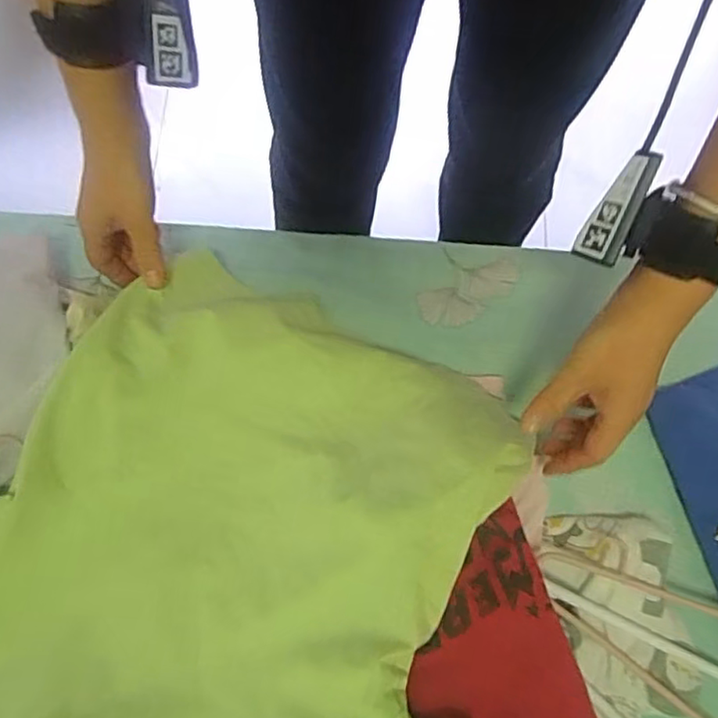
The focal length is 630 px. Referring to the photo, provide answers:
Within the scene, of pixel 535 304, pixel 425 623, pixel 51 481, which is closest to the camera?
pixel 425 623

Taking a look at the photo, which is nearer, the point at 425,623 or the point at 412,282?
the point at 425,623

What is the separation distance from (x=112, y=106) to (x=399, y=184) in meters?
0.556

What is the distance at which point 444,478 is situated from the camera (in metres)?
0.436

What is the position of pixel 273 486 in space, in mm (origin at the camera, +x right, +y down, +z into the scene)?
(-67, 102, 481)

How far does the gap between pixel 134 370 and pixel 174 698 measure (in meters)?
0.248

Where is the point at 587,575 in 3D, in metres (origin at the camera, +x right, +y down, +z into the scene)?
(0.177, 0.169, 0.470)

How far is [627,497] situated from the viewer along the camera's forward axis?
51.5 centimetres

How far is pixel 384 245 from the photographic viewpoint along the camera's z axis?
607 millimetres

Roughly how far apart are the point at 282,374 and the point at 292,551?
140 mm

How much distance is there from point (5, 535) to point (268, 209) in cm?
78.7

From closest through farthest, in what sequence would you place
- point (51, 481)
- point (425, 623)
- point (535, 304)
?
point (425, 623), point (51, 481), point (535, 304)

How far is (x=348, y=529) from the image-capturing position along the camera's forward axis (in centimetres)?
45.2

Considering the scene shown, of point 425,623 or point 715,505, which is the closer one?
point 425,623

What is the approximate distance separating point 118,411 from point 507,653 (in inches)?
13.49

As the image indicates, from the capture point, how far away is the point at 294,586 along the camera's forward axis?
0.445m

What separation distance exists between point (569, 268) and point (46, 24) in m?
0.434

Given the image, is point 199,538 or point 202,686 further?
point 199,538

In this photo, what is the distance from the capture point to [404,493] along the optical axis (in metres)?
0.444

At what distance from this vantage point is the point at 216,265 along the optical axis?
57.3 centimetres

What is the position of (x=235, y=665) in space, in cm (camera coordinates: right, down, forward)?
(-9.0, 22.3, 42.5)

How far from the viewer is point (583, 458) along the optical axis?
1.449 ft

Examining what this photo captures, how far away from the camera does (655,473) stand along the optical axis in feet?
1.710
